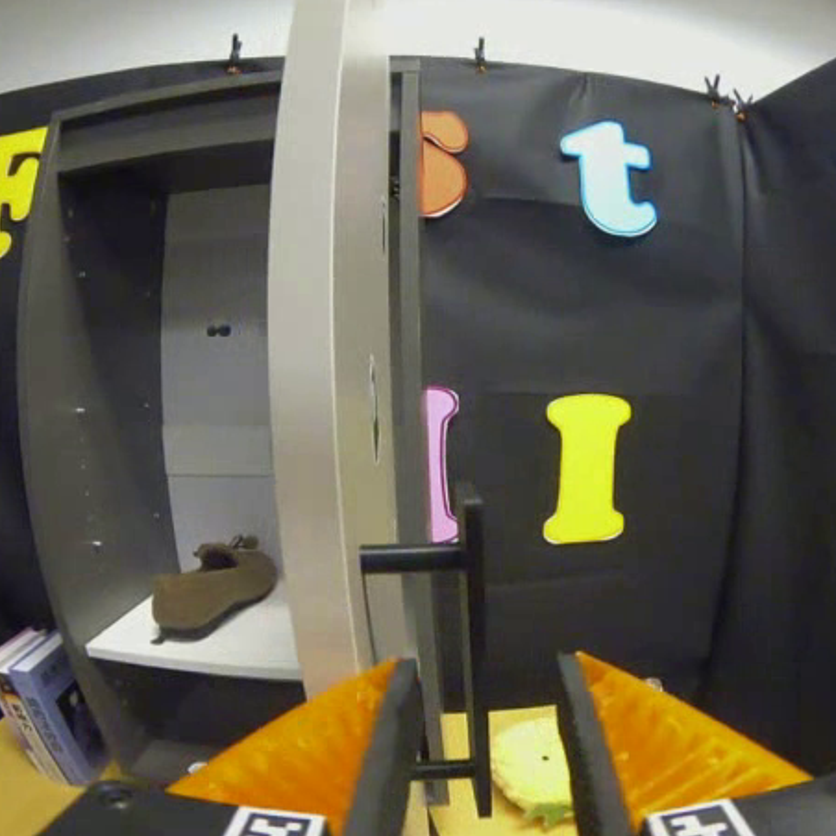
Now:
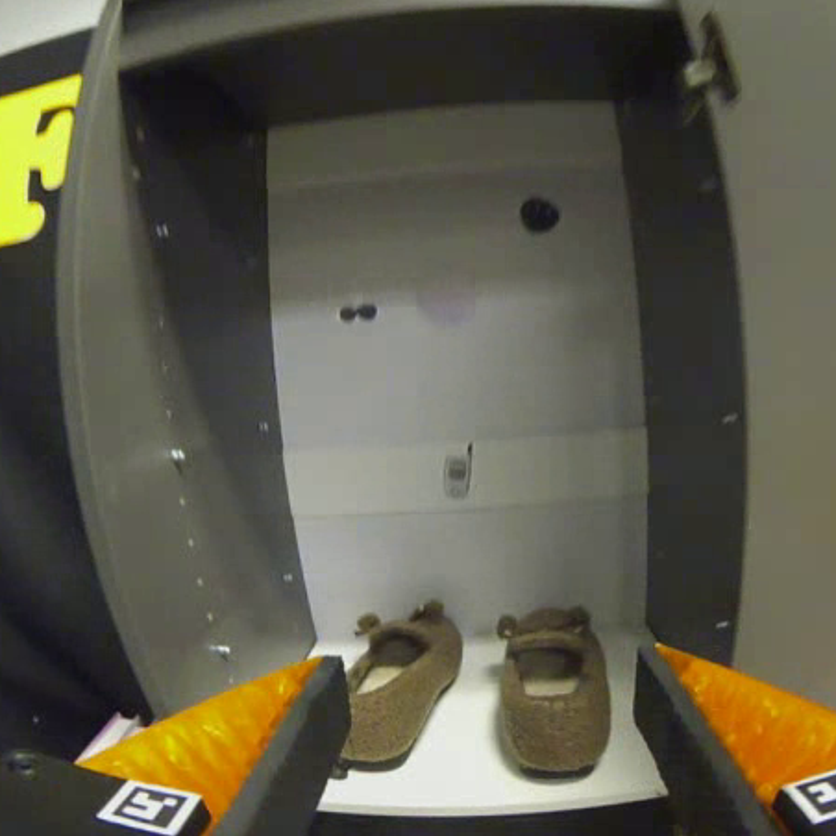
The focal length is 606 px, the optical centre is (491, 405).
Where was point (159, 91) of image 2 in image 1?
[87, 182]
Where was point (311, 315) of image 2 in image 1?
[188, 330]
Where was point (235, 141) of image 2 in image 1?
[143, 206]
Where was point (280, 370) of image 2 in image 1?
[164, 369]
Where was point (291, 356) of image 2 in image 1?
[172, 358]
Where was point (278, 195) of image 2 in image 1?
[172, 244]
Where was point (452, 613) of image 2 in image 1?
[275, 556]
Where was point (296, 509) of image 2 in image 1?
[170, 470]
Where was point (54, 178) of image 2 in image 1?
[20, 211]
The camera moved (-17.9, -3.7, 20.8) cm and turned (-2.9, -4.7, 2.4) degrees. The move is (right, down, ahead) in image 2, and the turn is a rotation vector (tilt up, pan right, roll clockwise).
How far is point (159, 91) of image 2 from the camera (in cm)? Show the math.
Match in image 1: (87, 182)
Lens distortion: too large to triangulate
Depth ≈ 30.3 cm
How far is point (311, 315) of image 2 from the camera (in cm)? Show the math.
Match in image 1: (188, 330)
Lens distortion: too large to triangulate
Depth ≈ 54.8 cm
